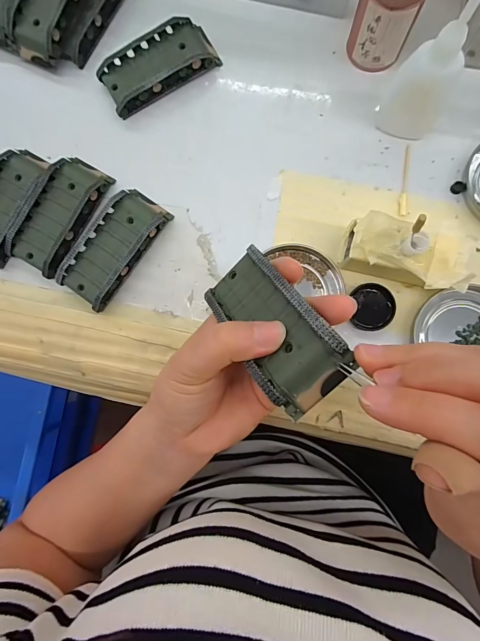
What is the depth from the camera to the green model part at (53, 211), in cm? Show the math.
Edges: (88, 164), (25, 261)
Physical size across the line of sight ≈ 9.5 cm
Apparent size = √((88 − 25)² + (261 − 164)²) = 116 px
Focal length ≈ 340 px
Distance = focal length × physical size / apparent size = 340 × 9.5 / 116 = 27.8 cm
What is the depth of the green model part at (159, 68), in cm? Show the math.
Edges: (107, 90), (206, 35)
Physical size across the line of sight ≈ 9.5 cm
Apparent size = √((206 − 107)² + (90 − 35)²) = 113 px
Distance = focal length × physical size / apparent size = 340 × 9.5 / 113 = 28.6 cm
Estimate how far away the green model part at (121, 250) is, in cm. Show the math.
Edges: (148, 198), (76, 294)
Physical size across the line of sight ≈ 9.6 cm
Apparent size = √((148 − 76)² + (294 − 198)²) = 120 px
Distance = focal length × physical size / apparent size = 340 × 9.6 / 120 = 27.2 cm
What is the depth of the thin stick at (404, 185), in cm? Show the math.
Edges: (406, 145), (402, 217)
Physical size across the line of sight ≈ 5.7 cm
Apparent size = √((406 − 402)² + (217 − 145)²) = 72 px
Distance = focal length × physical size / apparent size = 340 × 5.7 / 72 = 26.9 cm
